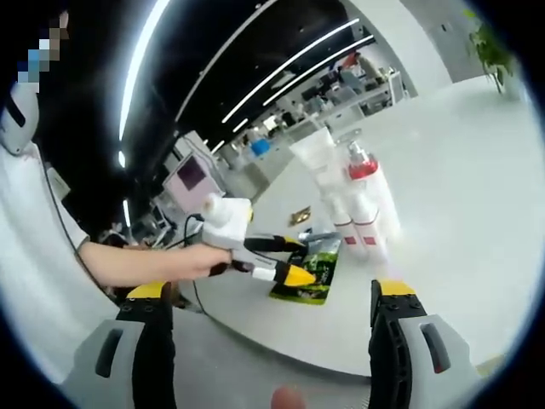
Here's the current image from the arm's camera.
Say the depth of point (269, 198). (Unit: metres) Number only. 0.792
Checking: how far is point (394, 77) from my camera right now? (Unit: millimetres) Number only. 1046
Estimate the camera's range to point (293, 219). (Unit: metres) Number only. 0.493
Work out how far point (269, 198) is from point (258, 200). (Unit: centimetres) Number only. 10.6
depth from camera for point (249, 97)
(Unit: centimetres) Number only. 428.9
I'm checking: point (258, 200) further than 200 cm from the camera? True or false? False
